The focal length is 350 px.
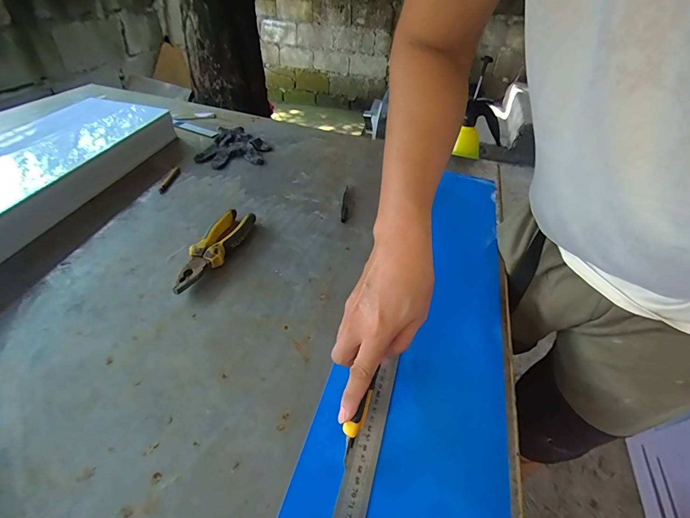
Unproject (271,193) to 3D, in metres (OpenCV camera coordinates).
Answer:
(-0.146, -0.130, 0.687)

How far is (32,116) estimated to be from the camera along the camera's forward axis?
0.911 meters

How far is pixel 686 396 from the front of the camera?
1.313 ft

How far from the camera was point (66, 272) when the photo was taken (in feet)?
1.591

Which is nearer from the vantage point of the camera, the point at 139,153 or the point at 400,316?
the point at 400,316

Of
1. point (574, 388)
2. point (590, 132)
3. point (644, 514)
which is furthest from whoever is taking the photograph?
point (644, 514)

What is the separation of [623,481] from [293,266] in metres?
1.194

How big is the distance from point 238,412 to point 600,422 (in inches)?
18.39

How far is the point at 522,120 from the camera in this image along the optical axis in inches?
97.62

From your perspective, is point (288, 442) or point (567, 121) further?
point (288, 442)

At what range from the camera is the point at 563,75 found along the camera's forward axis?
0.841 feet

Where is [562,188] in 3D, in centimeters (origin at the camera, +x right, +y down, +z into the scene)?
(20.1, -6.5, 32.2)

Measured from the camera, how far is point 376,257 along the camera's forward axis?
13.54 inches

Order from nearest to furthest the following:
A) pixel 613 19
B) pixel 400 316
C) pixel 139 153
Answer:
1. pixel 613 19
2. pixel 400 316
3. pixel 139 153

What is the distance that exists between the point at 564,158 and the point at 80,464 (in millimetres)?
510

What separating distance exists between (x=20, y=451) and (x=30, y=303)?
0.649 feet

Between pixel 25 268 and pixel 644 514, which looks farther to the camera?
pixel 644 514

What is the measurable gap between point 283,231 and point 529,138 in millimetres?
2429

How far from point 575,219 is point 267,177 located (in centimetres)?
56.6

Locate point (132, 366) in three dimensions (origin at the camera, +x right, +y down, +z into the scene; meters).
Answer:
(-0.242, 0.123, 0.396)

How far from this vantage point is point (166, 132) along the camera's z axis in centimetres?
80.7

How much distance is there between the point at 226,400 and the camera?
37.4 centimetres

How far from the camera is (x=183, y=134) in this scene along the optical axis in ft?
2.748
